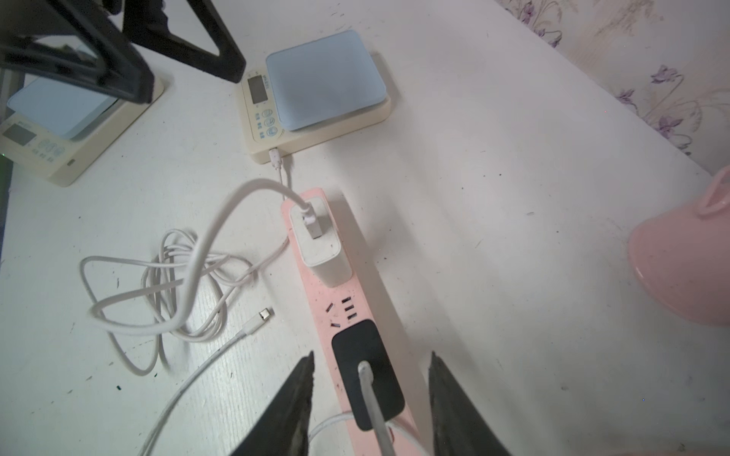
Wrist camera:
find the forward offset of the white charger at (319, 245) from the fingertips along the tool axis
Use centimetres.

Around 7.9 cm forward.

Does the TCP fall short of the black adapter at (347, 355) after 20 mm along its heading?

Yep

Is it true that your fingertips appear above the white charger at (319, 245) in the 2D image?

Nope.

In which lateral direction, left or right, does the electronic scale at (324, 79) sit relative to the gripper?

For the electronic scale at (324, 79), it's left.

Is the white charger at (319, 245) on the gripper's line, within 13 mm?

Nope

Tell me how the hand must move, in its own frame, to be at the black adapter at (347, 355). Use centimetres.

The gripper should go 1.2 cm left, 3.7 cm down and 3.6 cm forward.

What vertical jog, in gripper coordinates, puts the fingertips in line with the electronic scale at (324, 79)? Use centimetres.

Move 9.8 cm up.

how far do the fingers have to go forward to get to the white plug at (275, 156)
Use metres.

It's 0.221 m.

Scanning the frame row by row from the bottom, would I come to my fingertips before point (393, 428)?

Nope.

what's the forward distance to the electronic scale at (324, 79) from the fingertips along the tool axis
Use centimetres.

28.0 cm from the fingertips.

